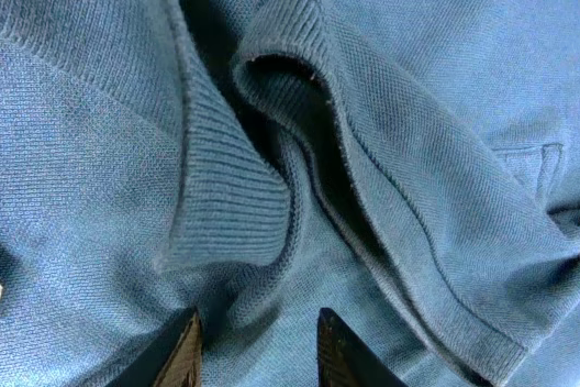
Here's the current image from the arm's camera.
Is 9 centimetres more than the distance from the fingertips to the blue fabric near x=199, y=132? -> yes
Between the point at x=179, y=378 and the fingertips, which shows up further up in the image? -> the fingertips
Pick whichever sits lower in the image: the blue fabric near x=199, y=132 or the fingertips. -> the fingertips
